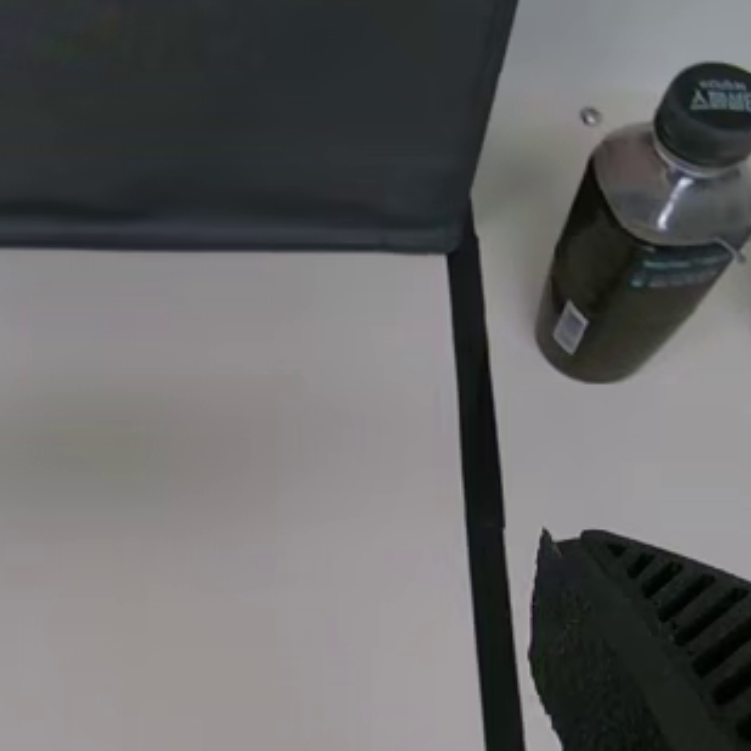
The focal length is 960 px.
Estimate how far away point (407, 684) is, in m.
0.441
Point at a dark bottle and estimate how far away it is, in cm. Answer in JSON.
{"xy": [664, 215], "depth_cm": 39.2}
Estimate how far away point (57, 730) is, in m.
0.431
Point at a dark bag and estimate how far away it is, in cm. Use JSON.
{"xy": [96, 81], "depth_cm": 44.6}
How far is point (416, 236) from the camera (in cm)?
53.4
